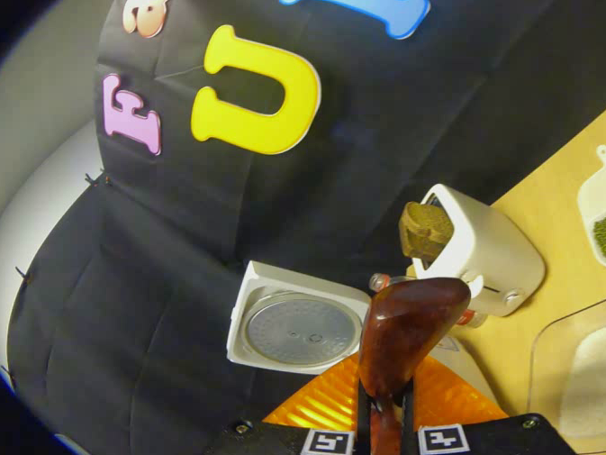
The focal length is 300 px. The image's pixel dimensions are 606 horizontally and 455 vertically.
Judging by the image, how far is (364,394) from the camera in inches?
3.67

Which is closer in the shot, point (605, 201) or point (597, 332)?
point (597, 332)

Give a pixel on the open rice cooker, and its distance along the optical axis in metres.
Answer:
(299, 331), 0.420 metres

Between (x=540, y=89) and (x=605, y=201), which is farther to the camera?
(x=540, y=89)

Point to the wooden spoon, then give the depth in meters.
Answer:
(402,331), 0.074 meters

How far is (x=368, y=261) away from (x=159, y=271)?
31.52 inches

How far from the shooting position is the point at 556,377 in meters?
0.208

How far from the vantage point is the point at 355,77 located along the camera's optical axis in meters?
0.463

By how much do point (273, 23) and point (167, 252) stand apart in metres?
0.873

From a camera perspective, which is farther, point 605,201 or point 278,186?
point 278,186

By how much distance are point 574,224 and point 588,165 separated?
11.8 centimetres

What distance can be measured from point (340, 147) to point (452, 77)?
10.95 inches

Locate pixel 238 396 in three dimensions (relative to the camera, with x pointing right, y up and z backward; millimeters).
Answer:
(-324, -771, -988)

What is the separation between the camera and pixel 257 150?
25.36 inches

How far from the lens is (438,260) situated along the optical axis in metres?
0.352

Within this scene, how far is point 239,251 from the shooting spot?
2.963ft

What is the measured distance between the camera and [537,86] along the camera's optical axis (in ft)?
1.040

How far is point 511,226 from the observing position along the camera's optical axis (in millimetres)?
371

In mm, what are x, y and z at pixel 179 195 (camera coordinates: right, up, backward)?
(-387, 106, -832)
